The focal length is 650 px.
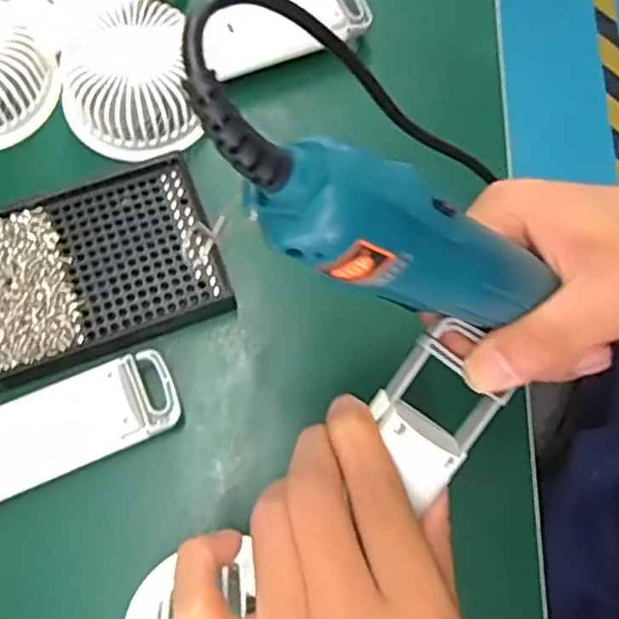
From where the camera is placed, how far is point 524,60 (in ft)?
4.67

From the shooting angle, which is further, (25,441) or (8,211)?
(8,211)

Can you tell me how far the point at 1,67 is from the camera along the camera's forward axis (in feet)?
1.13

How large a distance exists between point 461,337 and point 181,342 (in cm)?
14.8

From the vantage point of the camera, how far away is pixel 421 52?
1.314 ft

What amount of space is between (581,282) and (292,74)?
0.22m

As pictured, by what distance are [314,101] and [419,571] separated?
0.27 metres

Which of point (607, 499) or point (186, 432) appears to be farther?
point (607, 499)

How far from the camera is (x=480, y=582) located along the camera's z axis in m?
0.33

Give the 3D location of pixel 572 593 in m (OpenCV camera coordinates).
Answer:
(0.142, 0.153, 0.374)

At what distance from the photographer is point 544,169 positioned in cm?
141.1

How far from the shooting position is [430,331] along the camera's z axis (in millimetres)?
246

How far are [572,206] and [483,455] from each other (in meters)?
0.14

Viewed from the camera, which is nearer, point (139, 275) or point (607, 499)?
point (139, 275)

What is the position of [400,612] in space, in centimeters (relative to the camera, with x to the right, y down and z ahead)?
(2.7, 9.2, 20.6)

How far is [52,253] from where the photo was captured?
33.1 centimetres

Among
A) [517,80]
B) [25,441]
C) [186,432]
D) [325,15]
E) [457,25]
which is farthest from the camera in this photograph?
[517,80]

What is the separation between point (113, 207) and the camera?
0.34 metres

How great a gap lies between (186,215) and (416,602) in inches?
8.64

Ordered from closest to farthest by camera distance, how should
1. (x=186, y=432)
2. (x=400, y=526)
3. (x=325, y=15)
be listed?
(x=400, y=526), (x=186, y=432), (x=325, y=15)

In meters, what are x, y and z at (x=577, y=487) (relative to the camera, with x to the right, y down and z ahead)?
(0.154, 0.101, 0.393)

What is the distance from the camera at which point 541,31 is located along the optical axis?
1404mm

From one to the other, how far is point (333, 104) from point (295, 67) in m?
0.03
